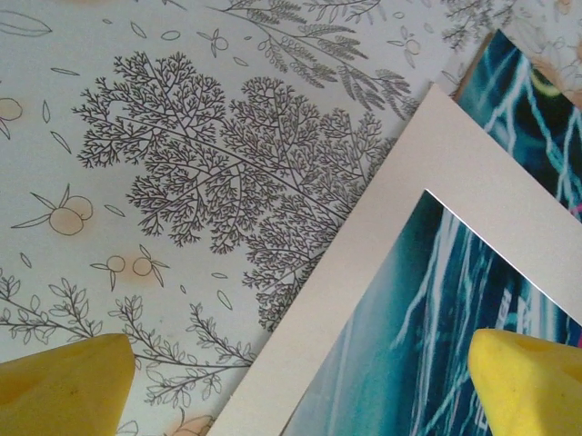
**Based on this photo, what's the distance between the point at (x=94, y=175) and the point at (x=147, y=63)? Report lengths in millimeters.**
roughly 49 millimeters

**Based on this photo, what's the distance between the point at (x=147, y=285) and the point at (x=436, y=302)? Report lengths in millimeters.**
roughly 127 millimeters

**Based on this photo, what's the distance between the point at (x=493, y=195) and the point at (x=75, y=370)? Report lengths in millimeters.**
roughly 192 millimeters

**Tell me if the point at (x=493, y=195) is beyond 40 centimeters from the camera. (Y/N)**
N

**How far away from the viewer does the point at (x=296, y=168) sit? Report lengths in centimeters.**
Its depth is about 15.3 centimeters.

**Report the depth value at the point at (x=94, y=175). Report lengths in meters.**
Approximately 0.129 meters.

